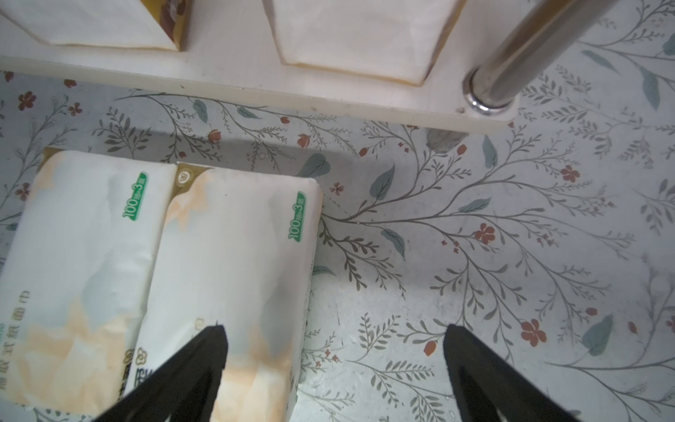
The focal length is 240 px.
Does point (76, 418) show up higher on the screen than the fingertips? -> no
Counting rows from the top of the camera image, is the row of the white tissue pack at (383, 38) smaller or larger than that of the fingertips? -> smaller
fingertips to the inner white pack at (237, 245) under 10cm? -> yes
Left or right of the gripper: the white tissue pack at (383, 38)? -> right
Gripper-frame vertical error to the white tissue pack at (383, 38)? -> up: 10.5cm
